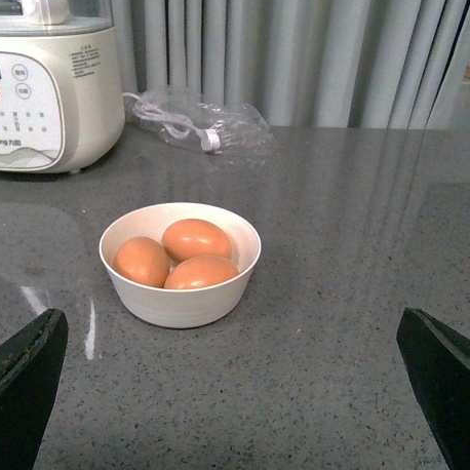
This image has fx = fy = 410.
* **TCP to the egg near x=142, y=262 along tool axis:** 16.4 centimetres.
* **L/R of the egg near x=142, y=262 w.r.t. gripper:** Left.
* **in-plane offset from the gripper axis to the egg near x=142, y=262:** 4.4 centimetres left and 9.7 centimetres down.
